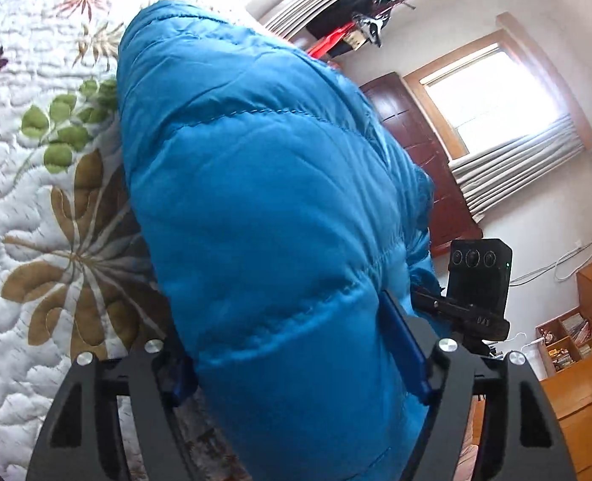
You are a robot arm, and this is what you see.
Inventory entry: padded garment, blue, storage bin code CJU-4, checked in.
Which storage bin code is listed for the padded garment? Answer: The storage bin code listed is CJU-4.
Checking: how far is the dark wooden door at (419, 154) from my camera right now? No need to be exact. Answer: about 77 in
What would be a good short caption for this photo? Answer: Gripper holding puffy blue fabric
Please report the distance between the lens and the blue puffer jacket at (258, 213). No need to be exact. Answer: about 3 in
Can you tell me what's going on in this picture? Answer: A puffy blue quilted item, which looks like a padded jacket, is held up close to the camera between black gripper jaws, above a white quilted cover with a leaf pattern in a room with a bright window.
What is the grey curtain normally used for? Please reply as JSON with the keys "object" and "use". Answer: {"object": "grey curtain", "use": "covering a window to block light and give privacy"}
